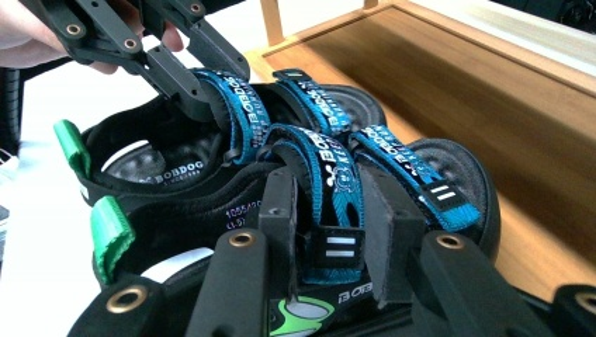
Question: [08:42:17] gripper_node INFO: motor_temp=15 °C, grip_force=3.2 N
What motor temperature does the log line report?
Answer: 15 °C

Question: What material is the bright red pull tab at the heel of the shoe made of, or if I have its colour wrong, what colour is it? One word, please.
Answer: Green

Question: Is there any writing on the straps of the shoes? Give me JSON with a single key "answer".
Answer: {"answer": "yes"}

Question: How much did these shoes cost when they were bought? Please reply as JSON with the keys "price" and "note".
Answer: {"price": null, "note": "The photo doesn't show what the shoes cost, so I can't tell."}

Question: What is the depth value of the spot at x=491, y=106, in inches?
Answer: 10.1 inches, roughly.

